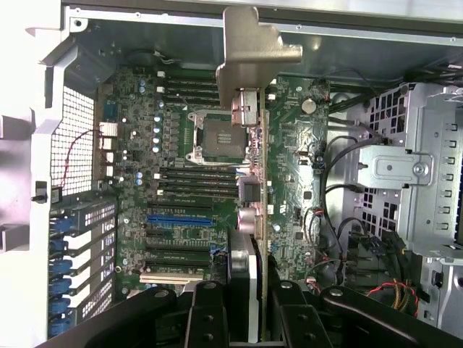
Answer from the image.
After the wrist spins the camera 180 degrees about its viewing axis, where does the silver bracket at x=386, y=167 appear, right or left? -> left
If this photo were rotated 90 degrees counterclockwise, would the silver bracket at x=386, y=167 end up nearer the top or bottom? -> top
